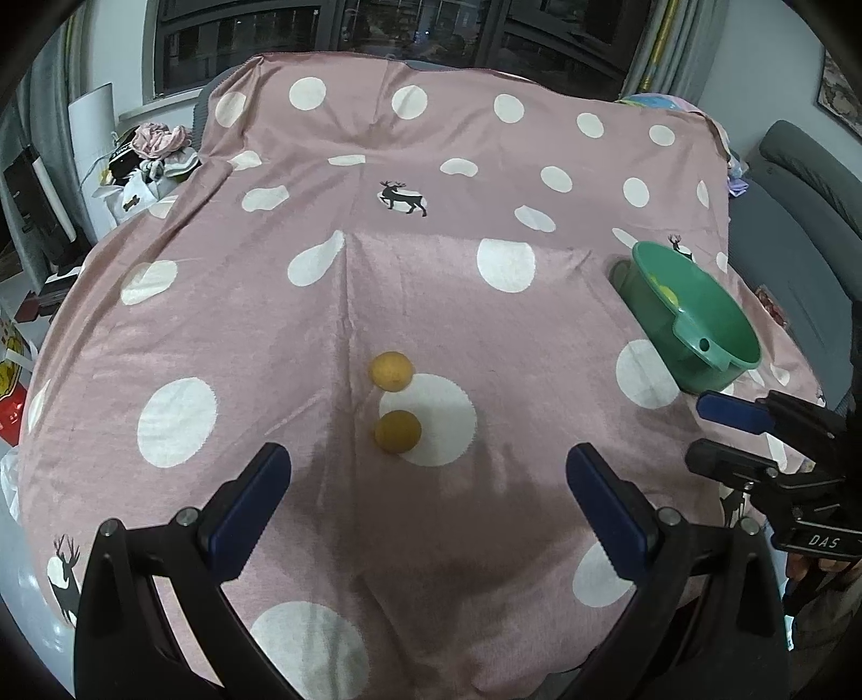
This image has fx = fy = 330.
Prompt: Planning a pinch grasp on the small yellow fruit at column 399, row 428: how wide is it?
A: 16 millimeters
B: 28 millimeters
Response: B

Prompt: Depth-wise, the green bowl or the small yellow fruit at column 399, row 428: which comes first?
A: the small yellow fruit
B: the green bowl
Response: A

